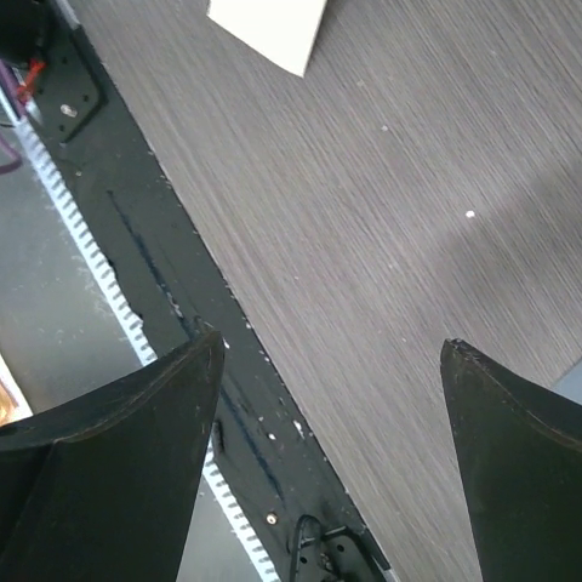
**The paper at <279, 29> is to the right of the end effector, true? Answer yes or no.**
no

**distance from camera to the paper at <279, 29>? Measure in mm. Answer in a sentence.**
From the look of it, the paper at <279, 29> is 331 mm from the camera.

